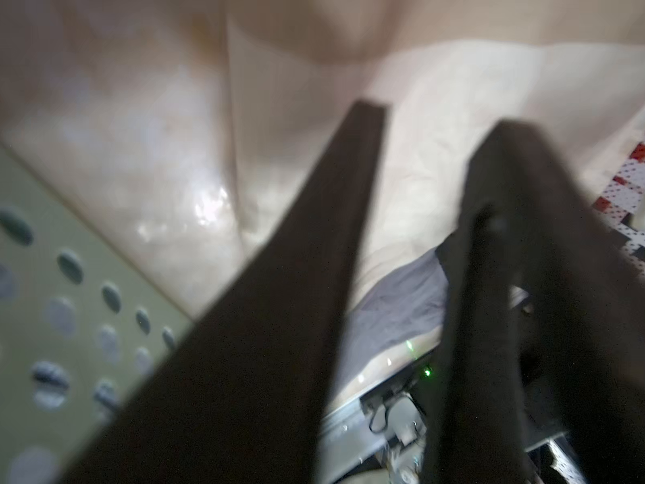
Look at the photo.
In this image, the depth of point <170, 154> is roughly ten centimetres.
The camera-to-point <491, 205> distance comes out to eight centimetres.
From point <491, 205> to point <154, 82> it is eleven centimetres.
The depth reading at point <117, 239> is ten centimetres.
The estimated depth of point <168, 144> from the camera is nine centimetres.
